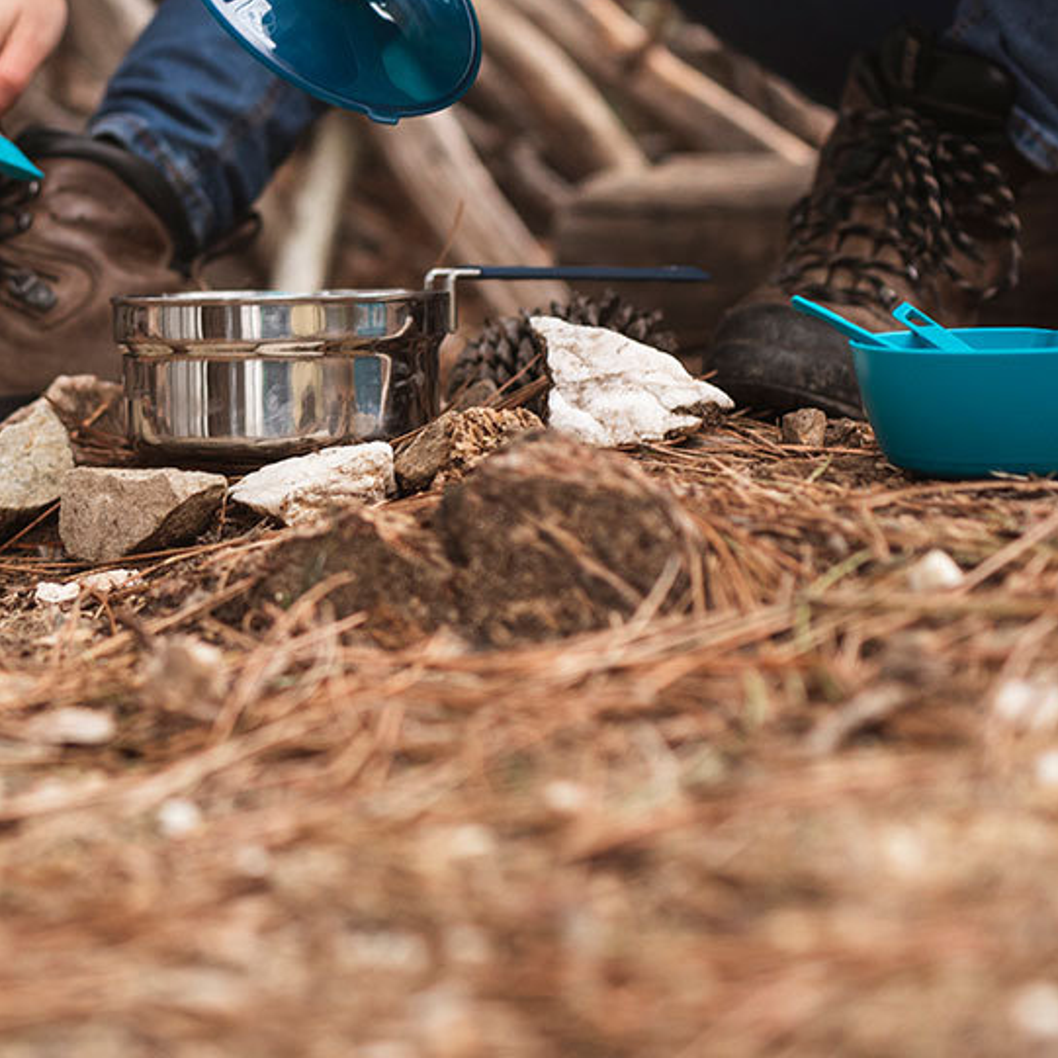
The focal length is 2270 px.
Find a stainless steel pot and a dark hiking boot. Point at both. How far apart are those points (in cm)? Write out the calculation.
Stainless steel pot: at (302, 360), depth ≈ 104.5 cm
Dark hiking boot: at (882, 223), depth ≈ 112.2 cm
Gap across the image ≈ 28.7 cm
Depth gap = 112.2 − 104.5 = 7.7 cm
Distance = √(gap across the image² + depth gap²) = √(28.7² + 7.7²) = 29.7 cm
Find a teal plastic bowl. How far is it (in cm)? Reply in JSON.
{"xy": [1023, 399], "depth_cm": 93.1}
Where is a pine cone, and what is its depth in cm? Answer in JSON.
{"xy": [527, 352], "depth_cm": 112.5}
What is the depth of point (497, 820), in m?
0.71
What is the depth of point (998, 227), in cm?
114.3
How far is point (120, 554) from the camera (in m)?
1.00
